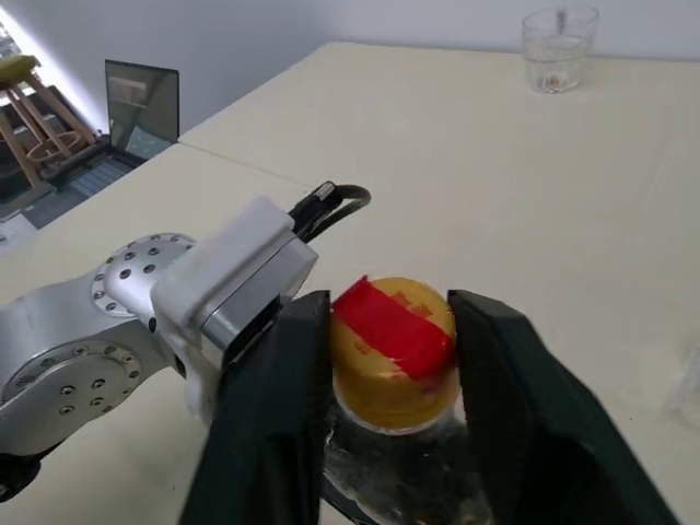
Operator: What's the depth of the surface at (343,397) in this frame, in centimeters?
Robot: 9.7 centimeters.
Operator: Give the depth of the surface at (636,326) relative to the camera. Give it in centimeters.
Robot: 30.0 centimeters.
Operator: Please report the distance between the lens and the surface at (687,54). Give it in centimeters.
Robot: 49.7 centimeters.
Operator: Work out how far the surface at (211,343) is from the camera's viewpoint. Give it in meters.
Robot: 0.123 meters.
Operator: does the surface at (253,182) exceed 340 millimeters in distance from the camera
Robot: Yes.
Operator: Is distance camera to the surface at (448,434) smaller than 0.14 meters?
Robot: Yes.
